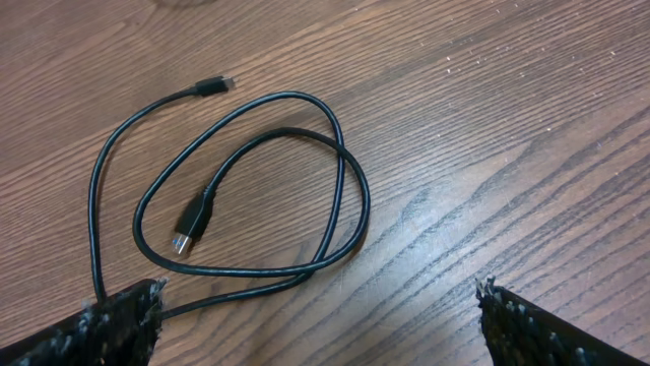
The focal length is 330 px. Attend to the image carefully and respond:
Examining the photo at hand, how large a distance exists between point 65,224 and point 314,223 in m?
0.196

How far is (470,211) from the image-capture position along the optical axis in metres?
0.191

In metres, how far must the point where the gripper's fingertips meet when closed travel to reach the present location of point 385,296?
0.100

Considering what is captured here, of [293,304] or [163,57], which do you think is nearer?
[293,304]

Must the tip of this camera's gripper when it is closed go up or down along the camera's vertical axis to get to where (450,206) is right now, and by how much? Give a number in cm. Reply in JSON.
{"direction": "up", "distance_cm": 2.0}

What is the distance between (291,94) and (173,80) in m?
0.127

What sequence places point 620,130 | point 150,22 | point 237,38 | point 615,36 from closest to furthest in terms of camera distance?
point 620,130, point 615,36, point 237,38, point 150,22

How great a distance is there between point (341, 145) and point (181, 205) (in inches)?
4.77

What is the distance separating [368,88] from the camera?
0.776 ft

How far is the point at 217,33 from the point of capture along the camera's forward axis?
0.290m

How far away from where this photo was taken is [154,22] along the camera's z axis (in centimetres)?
31.4

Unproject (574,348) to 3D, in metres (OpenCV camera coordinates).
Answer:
(0.047, 0.031, 0.062)

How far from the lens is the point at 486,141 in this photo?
0.204 m

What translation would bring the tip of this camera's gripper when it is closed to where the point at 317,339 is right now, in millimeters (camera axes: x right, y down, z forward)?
(-4, 53, 89)

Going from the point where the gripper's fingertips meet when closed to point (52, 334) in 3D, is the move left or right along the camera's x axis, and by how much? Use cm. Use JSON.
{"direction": "left", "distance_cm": 5.1}

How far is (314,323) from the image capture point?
187mm

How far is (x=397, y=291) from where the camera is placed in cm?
18.4

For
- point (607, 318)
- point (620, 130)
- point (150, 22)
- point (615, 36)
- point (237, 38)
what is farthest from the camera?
point (150, 22)

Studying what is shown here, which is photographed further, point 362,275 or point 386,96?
point 386,96

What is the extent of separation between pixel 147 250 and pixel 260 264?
65mm

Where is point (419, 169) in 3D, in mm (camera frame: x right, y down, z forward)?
(59, -9, 207)

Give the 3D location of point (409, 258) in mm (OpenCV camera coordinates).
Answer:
(48, 43, 189)

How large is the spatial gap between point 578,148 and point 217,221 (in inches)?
8.98

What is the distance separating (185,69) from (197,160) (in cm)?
9.2

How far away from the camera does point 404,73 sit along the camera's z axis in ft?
0.770

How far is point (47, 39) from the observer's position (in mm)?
341

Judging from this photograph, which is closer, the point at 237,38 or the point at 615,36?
the point at 615,36
